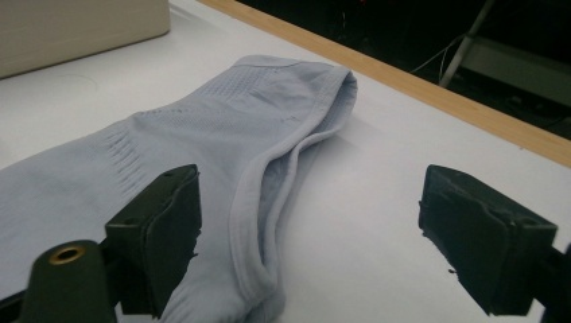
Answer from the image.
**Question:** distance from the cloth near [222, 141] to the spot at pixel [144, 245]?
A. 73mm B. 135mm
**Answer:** B

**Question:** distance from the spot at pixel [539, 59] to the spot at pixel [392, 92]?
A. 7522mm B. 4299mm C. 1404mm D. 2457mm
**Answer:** C

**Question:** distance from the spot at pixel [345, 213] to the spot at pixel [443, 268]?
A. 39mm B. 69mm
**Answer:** B

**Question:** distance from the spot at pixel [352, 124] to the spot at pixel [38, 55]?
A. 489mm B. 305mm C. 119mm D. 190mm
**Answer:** B

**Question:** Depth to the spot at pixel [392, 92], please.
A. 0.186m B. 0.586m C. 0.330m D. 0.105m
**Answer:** C

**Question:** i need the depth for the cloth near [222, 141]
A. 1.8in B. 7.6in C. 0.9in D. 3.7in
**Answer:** B

